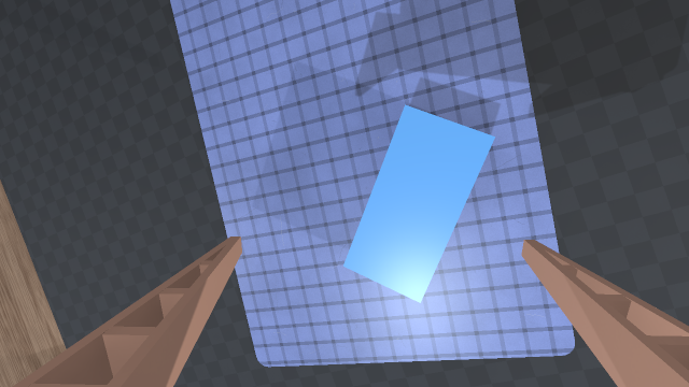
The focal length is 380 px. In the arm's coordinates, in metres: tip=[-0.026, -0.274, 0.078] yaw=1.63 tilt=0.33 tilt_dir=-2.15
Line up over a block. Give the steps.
Block: at (417, 201)
Spot straight below the gripper: (410, 207)
Offset right in the image ≈ 0.003 m
Offset up in the image ≈ 0.004 m
Image right, in the arm's axes = (cos(yaw), sin(yaw)) = (cos(1.63), sin(1.63)) = (-0.059, 0.998)
Image up, in the arm's axes = (-sin(yaw), cos(yaw)) = (-0.998, -0.059)
Move = offset right × image right + offset up × image up = 0.003 × (-0.059, 0.998) + 0.004 × (-0.998, -0.059) = (-0.004, 0.003) m
Target = tip + move = (-0.026, -0.274) + (-0.004, 0.003) = (-0.030, -0.271) m
Distance to move = √((-0.004)² + 0.003²) = 0.005 m
Lined up before moving (within 0.02 m)? 0.005 < 0.02, so yes
